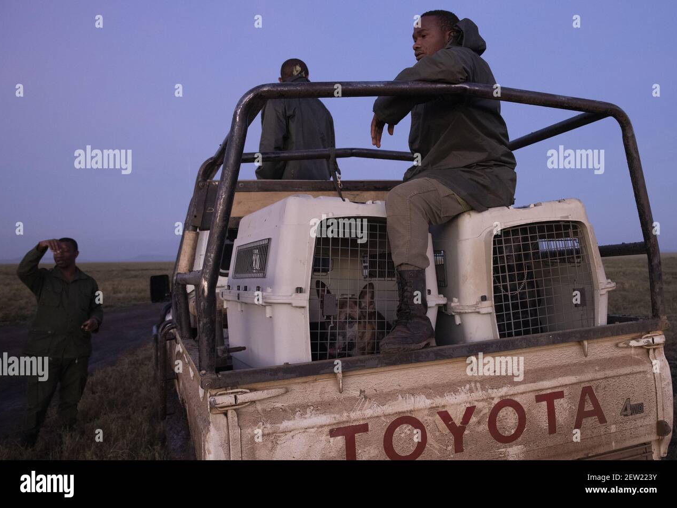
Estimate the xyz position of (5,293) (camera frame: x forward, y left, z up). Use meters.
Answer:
(20.94, 13.02, -1.55)

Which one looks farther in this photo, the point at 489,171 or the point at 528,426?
the point at 489,171

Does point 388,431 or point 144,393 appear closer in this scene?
point 388,431

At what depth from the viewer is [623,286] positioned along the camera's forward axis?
63.3 feet

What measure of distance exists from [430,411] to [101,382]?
589 cm

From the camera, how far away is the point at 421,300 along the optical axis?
7.23ft

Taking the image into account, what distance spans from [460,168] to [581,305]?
89 cm

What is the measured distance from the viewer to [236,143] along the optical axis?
203cm

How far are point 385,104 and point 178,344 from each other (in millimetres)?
1954

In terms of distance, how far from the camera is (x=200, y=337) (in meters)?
1.92

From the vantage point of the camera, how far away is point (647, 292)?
52.1 ft

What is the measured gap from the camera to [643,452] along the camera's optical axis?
7.93 ft

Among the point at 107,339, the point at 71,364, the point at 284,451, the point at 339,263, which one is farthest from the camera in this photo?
the point at 107,339

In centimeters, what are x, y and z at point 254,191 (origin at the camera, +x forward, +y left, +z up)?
(359, 56, 42)

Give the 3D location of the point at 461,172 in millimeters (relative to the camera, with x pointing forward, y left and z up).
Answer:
(2545, -583, 388)

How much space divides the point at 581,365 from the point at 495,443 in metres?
0.54

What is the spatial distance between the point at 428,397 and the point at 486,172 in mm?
1140

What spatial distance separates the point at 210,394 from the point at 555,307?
6.01ft

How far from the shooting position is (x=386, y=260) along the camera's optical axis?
8.18 ft

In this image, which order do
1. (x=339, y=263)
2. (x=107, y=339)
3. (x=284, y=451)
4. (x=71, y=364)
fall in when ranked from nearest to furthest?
(x=284, y=451) → (x=339, y=263) → (x=71, y=364) → (x=107, y=339)

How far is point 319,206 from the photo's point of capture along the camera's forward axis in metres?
2.15

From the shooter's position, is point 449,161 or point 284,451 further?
point 449,161

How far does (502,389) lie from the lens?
7.07 feet
